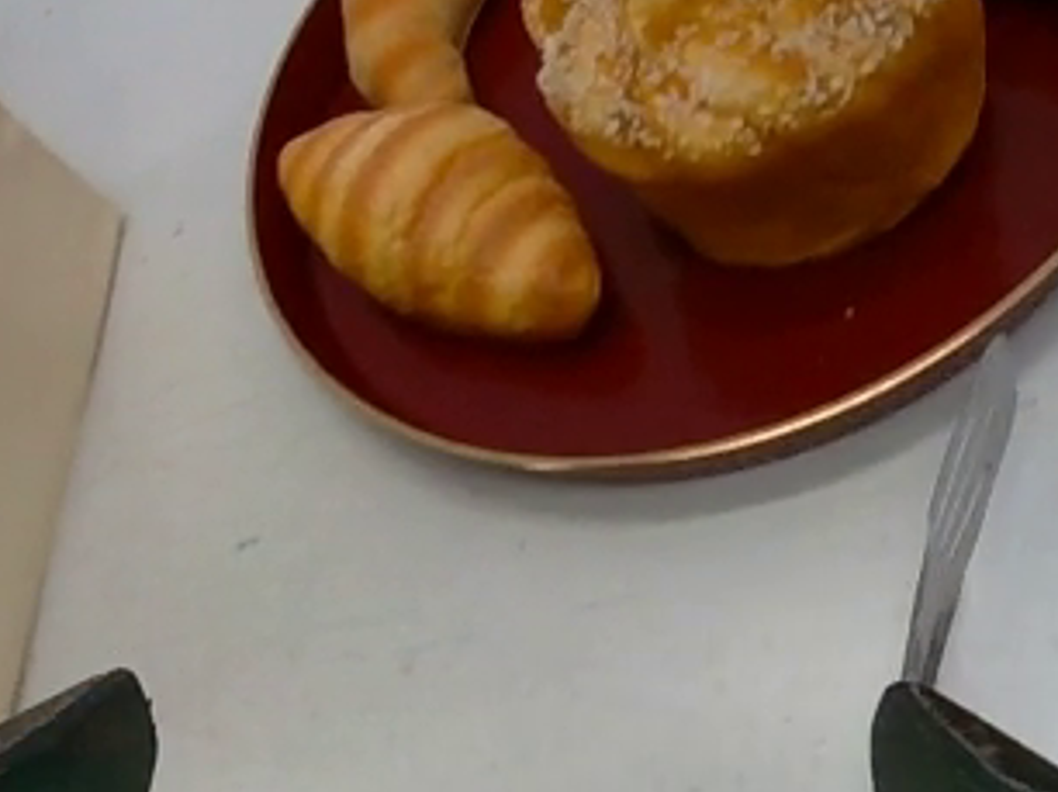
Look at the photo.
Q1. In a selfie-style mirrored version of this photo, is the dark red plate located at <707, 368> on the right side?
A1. no

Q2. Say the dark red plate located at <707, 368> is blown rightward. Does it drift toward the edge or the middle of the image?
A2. the edge

